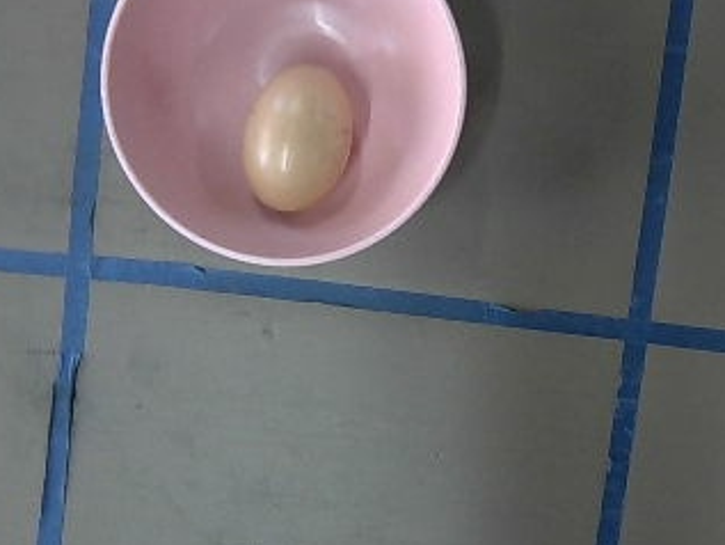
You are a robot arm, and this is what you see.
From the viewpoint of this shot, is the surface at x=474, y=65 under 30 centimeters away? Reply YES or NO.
NO
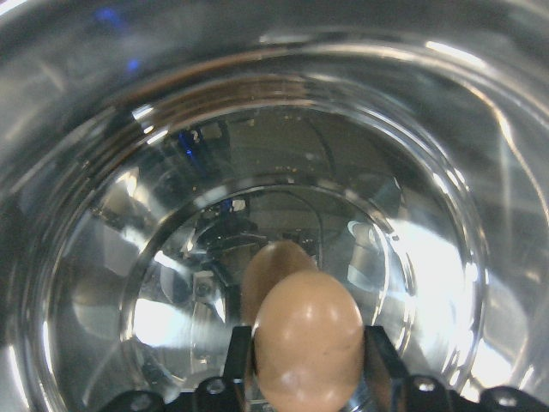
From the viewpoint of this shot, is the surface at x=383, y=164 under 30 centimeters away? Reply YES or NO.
YES
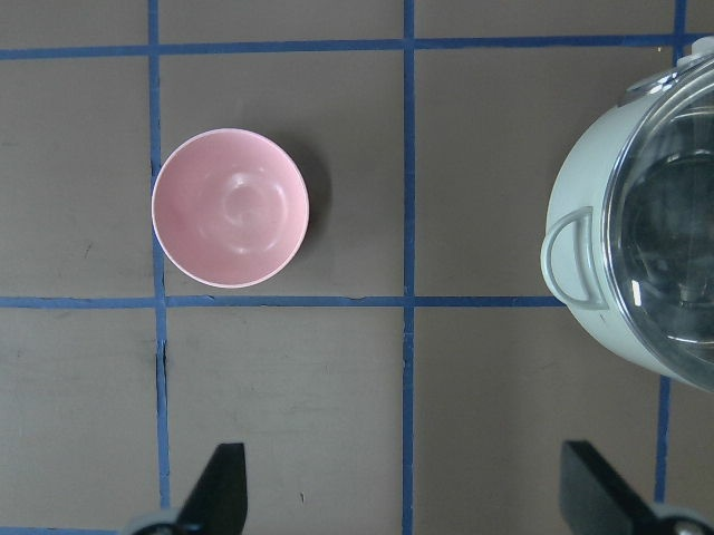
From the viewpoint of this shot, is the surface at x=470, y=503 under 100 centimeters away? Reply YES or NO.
YES
